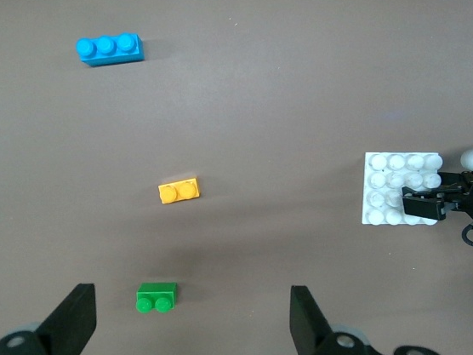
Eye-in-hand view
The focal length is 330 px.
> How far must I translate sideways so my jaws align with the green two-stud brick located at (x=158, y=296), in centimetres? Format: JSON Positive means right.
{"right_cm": -8.7}
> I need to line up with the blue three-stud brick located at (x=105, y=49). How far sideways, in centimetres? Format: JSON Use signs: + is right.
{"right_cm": -15.8}
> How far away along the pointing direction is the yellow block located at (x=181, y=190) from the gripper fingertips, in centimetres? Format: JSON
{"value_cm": 37.4}
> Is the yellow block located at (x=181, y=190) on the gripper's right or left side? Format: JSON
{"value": "left"}
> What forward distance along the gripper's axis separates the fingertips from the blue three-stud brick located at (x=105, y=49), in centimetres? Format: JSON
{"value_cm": 35.9}
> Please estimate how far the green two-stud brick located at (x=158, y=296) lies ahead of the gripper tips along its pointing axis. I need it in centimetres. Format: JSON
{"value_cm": 38.3}
